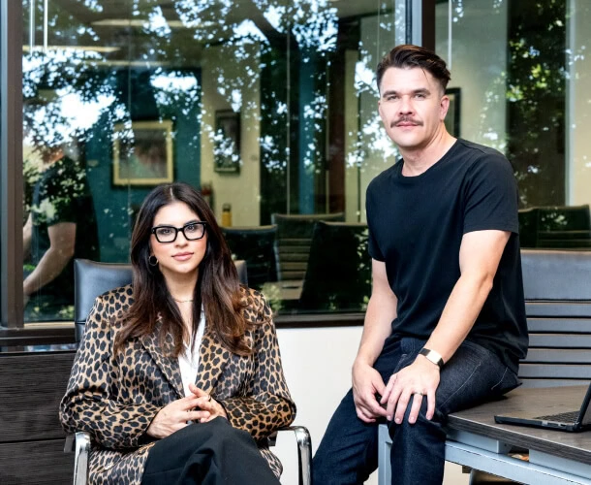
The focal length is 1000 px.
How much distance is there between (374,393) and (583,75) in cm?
324

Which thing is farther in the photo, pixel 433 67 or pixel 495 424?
pixel 433 67

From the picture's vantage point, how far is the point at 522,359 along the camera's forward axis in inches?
115

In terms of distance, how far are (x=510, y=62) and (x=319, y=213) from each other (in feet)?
4.57

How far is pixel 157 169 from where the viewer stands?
4.52 m

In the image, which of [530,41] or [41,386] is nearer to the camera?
[41,386]

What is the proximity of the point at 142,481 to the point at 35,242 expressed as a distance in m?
1.87

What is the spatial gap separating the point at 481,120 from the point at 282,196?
1.16m

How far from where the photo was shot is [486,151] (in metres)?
2.66

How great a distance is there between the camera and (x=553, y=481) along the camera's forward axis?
1.95 metres

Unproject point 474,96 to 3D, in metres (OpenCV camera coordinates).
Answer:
(0.91, -0.74, 5.08)

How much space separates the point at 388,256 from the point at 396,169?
0.26 metres

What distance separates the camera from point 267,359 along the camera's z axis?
2.80m

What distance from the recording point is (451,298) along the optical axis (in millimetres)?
2502

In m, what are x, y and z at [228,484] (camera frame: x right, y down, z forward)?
(-0.15, 0.53, 2.22)

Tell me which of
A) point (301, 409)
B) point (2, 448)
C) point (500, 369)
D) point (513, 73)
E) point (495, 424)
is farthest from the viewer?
point (513, 73)

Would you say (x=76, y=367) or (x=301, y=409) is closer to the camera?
(x=76, y=367)

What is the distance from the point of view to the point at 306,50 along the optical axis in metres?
4.72

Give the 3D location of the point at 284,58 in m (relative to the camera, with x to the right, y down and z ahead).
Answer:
(-0.05, -0.86, 4.71)

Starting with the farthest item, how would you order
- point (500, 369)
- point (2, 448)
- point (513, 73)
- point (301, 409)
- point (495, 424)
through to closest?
point (513, 73) > point (301, 409) > point (2, 448) > point (500, 369) > point (495, 424)

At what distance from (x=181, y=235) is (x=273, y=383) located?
482mm

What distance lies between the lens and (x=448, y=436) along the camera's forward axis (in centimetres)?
236

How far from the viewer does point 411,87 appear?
2.71 metres
